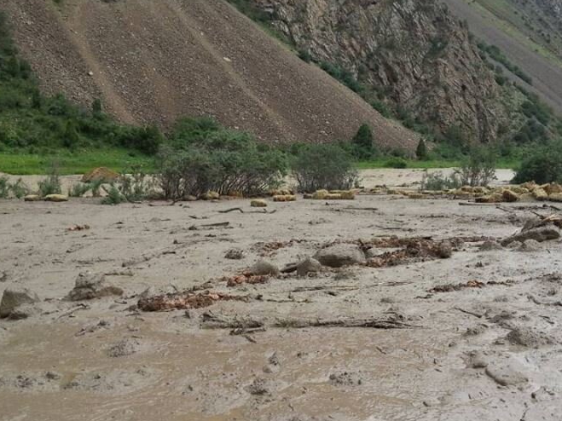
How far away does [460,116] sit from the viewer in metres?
60.6

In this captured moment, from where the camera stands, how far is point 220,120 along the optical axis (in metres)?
40.7

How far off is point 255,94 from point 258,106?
5.50 feet

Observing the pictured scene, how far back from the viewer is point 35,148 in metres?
32.3

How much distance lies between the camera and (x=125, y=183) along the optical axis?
2002cm

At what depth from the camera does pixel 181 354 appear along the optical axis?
4565mm

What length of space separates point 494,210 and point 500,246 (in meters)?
7.13

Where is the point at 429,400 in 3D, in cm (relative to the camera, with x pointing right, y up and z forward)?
(86, -110, 356)

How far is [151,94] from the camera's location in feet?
134

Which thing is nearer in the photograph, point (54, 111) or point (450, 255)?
point (450, 255)

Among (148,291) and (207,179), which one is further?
(207,179)

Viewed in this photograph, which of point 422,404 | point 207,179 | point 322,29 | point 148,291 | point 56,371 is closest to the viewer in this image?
point 422,404

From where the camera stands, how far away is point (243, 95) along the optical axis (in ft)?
142

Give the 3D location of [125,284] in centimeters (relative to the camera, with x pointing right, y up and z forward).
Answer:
(-173, -83, 718)

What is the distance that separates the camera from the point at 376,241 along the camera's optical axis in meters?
9.75

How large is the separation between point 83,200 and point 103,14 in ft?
92.2

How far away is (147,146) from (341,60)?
2906 centimetres

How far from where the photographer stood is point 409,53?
61827 mm

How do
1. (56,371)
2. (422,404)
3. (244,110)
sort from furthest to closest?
(244,110), (56,371), (422,404)

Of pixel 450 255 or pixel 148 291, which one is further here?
pixel 450 255

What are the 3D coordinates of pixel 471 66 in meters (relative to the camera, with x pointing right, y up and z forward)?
(19.59, 14.91, 63.89)

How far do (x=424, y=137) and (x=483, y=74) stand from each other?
14.7 metres

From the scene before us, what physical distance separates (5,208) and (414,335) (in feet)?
47.7
